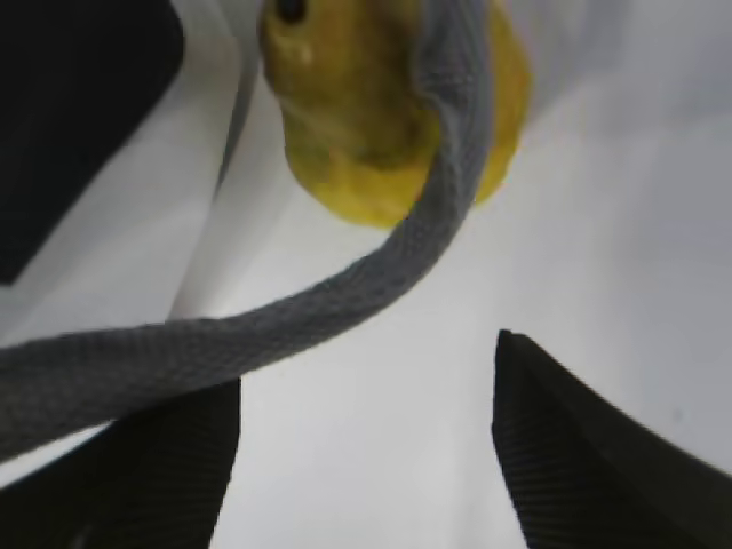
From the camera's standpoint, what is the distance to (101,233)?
9.43 inches

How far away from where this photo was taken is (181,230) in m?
0.230

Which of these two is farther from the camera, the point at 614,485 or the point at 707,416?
the point at 707,416

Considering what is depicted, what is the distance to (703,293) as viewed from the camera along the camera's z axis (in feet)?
0.619

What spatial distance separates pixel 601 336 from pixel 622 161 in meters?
0.062

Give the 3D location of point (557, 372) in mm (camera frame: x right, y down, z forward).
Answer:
(33, 21, 99)

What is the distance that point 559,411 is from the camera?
8.7cm

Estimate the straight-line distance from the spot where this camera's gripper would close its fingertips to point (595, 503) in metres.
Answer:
0.057

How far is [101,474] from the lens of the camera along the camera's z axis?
71mm

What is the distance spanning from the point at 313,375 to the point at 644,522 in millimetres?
181

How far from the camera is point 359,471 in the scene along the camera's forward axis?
23.9cm

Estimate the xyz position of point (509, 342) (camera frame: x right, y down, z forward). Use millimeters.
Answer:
(28, 18, 111)

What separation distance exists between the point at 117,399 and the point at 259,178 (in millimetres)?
141

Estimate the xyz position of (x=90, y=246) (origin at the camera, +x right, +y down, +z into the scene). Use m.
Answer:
(-0.119, -0.003, 0.242)

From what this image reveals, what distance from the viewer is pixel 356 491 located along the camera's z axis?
242 millimetres

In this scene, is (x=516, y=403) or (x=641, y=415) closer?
(x=516, y=403)

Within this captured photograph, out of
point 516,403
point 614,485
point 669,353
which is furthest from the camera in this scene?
point 669,353

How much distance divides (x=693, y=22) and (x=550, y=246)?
3.14 inches

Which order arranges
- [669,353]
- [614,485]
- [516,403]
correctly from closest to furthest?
[614,485]
[516,403]
[669,353]

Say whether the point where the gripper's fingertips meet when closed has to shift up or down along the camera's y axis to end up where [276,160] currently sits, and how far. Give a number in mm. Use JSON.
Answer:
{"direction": "up", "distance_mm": 61}

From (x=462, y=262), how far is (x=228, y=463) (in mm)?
119

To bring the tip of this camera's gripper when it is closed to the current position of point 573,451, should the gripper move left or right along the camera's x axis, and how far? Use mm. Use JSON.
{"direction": "right", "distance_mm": 30}

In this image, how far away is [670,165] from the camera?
0.595 ft

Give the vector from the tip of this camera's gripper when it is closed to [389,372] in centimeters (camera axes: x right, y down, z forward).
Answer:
(0.9, 2.2, 10.3)

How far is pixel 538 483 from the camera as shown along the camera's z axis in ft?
0.312
